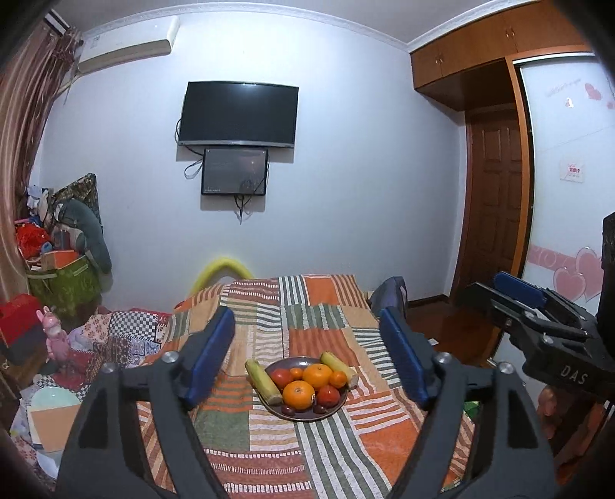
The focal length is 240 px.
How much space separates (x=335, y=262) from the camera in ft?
5.667

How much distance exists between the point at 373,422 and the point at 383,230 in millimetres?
1588

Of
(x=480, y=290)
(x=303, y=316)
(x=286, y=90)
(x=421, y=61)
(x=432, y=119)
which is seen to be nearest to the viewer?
(x=480, y=290)

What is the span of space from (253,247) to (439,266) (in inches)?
70.67

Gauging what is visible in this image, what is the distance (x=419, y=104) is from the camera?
164.5 centimetres

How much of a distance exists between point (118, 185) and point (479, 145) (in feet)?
9.761

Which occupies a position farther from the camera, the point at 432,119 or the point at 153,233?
the point at 432,119

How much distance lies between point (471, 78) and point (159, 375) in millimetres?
2096

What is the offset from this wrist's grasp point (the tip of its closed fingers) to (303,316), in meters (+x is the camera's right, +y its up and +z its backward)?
(-0.016, -0.187, -0.605)

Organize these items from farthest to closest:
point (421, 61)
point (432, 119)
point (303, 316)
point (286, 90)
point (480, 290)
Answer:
point (432, 119) → point (421, 61) → point (286, 90) → point (303, 316) → point (480, 290)

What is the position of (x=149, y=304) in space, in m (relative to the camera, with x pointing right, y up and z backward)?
(-1.125, -0.404, -1.370)

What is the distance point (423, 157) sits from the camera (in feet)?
5.797

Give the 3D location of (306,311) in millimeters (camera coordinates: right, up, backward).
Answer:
(-5, -210, -765)

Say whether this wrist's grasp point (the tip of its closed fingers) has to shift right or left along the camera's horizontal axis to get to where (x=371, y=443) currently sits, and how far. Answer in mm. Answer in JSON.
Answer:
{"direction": "right", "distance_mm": 112}

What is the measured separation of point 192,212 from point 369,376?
1.337 meters

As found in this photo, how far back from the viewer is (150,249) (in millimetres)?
1305

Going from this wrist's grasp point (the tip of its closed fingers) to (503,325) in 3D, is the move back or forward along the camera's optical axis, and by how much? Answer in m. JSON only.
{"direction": "back", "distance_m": 0.029}

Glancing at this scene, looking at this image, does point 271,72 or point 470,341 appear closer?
point 271,72

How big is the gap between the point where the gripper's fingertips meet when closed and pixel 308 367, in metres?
0.403

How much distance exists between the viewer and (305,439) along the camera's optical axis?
314mm

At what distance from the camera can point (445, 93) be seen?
58.66 inches

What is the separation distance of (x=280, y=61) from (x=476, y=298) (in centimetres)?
177.9

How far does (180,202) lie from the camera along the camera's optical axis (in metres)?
1.310

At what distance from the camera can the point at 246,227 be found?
1479 mm

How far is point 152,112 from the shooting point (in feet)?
3.612

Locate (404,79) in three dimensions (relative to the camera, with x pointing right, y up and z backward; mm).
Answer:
(842, 1473, -1550)

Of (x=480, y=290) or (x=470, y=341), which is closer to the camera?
(x=480, y=290)
